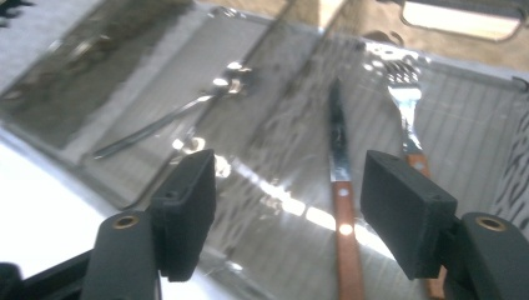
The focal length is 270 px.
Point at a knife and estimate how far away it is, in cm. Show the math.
Location: (347, 253)
Opposite edges: (332, 190), (352, 189)
Size in pixels = √((352 − 332)² + (190 − 189)²) = 20 px
Actual size ≈ 1.5 cm
Distance = focal length × actual size / size in pixels = 270 × 1.5 / 20 = 20.2 cm
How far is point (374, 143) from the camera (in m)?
0.23
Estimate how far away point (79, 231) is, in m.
0.24
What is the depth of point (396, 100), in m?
0.25
